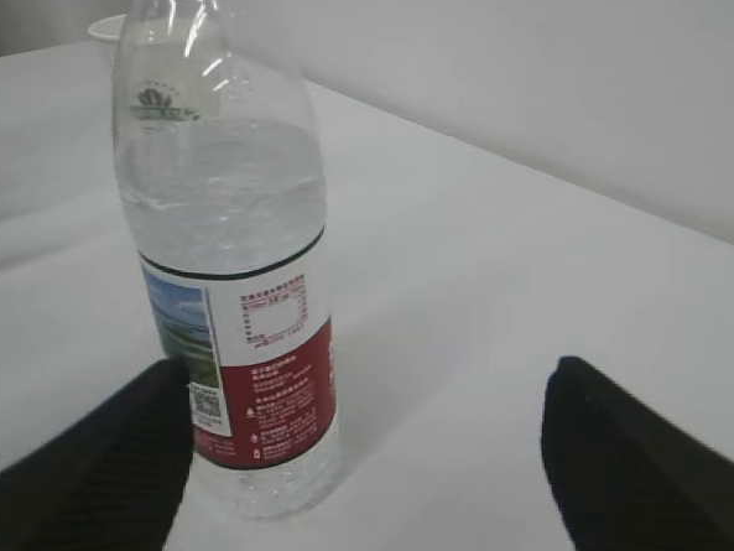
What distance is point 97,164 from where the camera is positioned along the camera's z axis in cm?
52.7

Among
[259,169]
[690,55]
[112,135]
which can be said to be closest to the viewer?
[259,169]

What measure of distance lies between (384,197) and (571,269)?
0.153 m

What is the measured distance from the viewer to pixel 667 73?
0.413m

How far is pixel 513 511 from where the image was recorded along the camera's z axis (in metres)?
0.252

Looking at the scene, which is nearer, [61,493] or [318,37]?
[61,493]

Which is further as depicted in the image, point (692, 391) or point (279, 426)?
point (692, 391)

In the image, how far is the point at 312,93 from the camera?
0.663m

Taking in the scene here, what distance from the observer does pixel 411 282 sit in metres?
0.380

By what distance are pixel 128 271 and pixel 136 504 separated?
1.102 ft

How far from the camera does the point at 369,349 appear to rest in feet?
1.088

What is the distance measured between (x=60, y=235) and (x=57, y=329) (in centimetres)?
10.9

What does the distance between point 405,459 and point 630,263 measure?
8.48 inches

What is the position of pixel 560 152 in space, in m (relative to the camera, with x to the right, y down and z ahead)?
(0.160, -0.102, 0.501)

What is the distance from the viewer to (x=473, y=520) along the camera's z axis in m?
0.250

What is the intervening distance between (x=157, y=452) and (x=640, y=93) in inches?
17.23

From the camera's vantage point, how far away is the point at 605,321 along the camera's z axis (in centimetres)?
34.8

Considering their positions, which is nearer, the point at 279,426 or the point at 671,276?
the point at 279,426

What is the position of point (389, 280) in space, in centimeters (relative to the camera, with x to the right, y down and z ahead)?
(1.4, 0.3, 38.2)

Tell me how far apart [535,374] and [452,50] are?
33.7cm

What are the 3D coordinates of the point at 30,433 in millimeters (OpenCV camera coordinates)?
(-157, 74, 291)

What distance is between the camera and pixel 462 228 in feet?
1.416

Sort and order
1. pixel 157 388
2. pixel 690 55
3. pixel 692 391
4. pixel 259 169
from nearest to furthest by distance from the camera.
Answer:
pixel 157 388 < pixel 259 169 < pixel 692 391 < pixel 690 55
